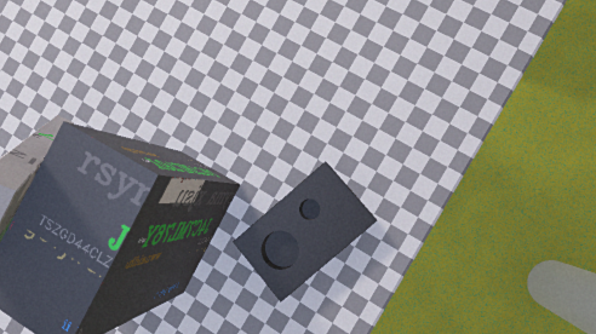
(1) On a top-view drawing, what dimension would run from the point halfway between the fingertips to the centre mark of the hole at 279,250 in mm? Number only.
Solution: 38
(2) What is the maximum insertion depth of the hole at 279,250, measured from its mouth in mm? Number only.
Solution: 11
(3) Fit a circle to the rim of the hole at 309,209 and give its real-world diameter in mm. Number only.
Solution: 13
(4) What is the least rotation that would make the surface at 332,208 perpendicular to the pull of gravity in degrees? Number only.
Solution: 0
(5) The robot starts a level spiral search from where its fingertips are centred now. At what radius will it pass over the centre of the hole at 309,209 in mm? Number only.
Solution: 45
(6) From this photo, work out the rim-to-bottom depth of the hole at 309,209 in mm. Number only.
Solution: 13
